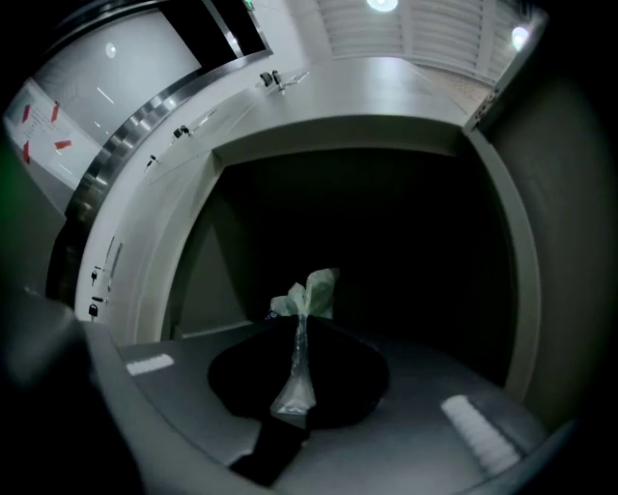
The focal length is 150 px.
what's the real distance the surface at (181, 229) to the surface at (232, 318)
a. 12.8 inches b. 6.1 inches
b
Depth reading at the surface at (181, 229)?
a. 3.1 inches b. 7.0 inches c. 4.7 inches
c
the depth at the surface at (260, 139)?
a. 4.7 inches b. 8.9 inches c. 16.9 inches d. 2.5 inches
a
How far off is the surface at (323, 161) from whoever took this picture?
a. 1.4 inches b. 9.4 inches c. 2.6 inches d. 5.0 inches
d
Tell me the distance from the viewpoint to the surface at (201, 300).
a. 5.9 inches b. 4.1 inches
a
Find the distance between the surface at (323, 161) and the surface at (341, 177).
0.9 inches
